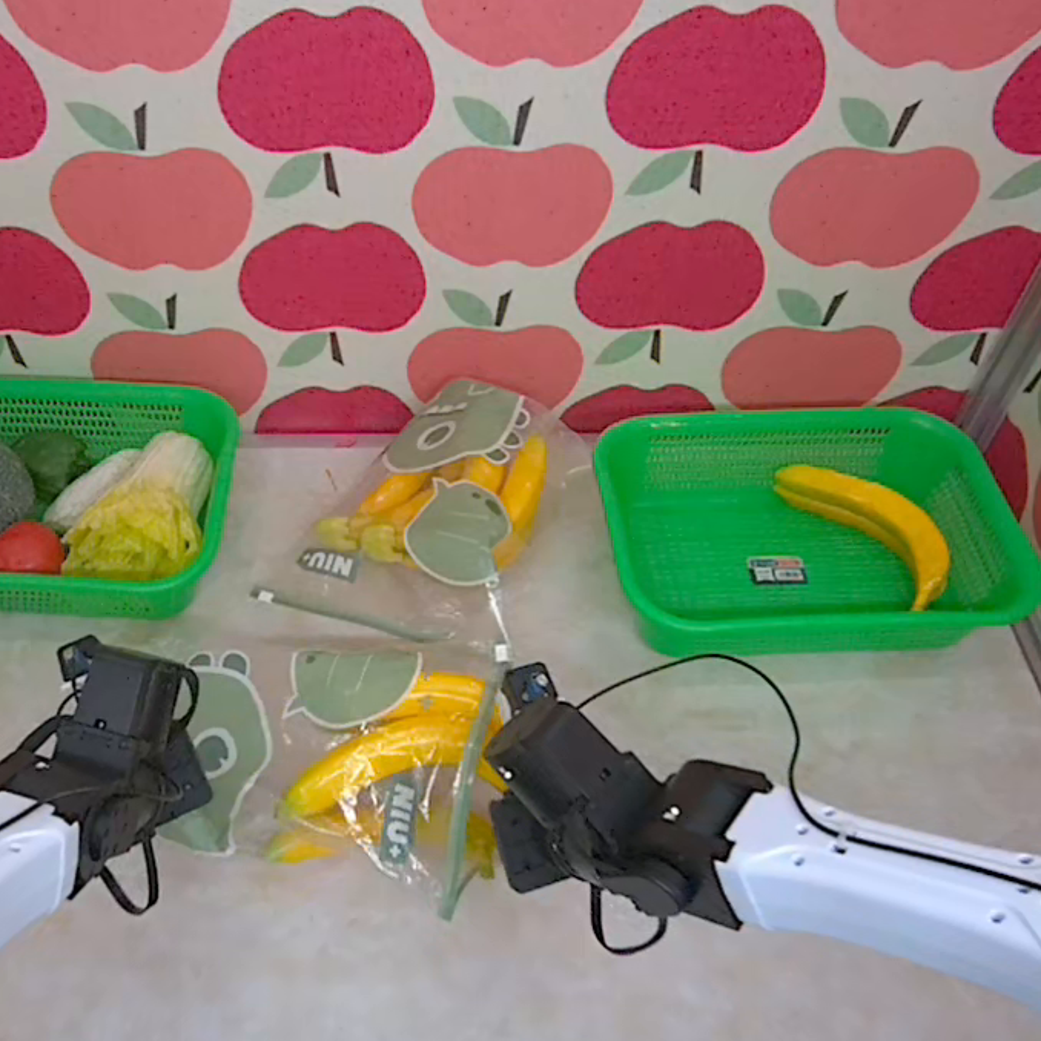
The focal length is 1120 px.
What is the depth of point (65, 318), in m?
1.158
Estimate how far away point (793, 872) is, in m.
0.559
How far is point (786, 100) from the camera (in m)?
0.988
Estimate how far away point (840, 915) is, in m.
0.552
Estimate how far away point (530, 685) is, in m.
0.783
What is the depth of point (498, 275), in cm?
112.8
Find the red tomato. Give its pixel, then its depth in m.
(26, 547), 1.058 m
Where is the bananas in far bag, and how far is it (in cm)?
(378, 525), 108.9 cm
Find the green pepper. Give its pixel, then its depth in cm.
(51, 459), 115.0 cm
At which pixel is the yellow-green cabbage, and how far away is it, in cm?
(134, 513), 102.9 cm
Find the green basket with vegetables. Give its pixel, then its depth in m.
(20, 493), 1.080 m
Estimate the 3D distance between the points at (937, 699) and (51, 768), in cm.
80.5
